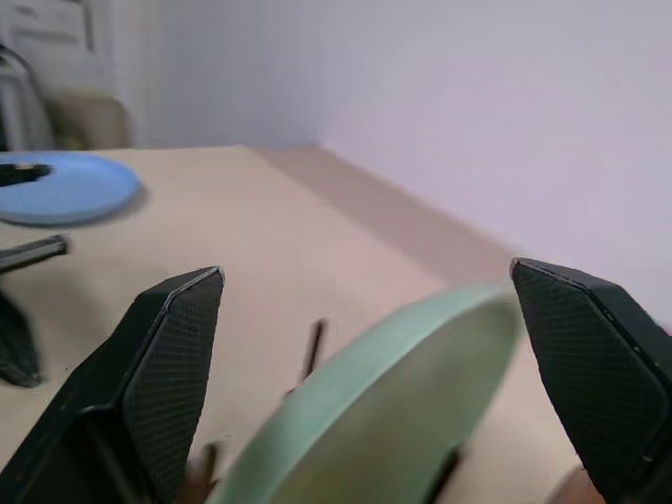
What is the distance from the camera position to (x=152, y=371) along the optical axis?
64 mm

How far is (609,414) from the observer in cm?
6.7

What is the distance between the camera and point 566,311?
0.078 m

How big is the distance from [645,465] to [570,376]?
0.059ft

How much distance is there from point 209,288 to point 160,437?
0.117ft

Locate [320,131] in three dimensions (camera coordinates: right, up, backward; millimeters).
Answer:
(-21, 256, -884)

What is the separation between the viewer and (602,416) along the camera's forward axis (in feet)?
0.224

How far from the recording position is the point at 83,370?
0.200 feet

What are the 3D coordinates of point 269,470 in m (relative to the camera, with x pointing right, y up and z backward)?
(-0.013, -0.046, -0.086)

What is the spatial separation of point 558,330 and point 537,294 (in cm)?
1.0

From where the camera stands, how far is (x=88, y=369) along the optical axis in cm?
6.1

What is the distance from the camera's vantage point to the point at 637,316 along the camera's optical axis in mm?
67

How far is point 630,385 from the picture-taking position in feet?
0.204

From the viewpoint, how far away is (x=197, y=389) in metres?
0.083

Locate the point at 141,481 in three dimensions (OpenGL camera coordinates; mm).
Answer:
(-28, -35, -62)

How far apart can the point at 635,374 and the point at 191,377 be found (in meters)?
0.075

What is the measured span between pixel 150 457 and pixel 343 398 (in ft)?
0.163
